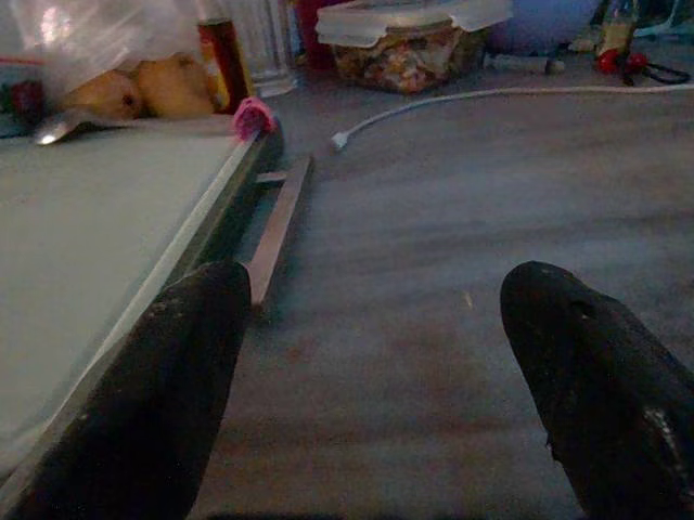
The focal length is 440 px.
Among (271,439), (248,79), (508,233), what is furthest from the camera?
(248,79)

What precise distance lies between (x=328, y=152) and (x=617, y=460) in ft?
0.867

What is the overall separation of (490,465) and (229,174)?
7.83 inches

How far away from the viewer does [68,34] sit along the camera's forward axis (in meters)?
0.315

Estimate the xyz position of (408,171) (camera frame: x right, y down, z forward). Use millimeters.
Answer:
(34, -52, 258)

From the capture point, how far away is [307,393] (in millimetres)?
127

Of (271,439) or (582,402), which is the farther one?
(271,439)

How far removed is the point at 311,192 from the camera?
240mm

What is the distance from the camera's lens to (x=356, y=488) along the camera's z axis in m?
0.105

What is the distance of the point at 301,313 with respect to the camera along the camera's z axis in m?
0.155

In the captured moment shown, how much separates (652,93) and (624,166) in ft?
0.576

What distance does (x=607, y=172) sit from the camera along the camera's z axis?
0.233 m

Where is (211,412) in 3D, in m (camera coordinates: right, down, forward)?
(-0.022, 0.025, 0.072)

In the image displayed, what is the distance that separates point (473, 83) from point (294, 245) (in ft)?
1.080

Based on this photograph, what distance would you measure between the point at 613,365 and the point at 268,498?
0.268 feet

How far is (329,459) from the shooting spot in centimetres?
11.1

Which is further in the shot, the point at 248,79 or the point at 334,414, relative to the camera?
the point at 248,79

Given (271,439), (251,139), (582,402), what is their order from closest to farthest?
(582,402), (271,439), (251,139)

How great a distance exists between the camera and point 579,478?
0.230ft

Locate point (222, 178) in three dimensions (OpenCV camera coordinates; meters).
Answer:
(-0.071, -0.045, 0.245)

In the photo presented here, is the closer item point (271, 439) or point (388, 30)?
point (271, 439)

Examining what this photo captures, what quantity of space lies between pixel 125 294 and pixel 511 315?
0.130m

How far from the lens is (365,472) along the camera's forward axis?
0.352 feet
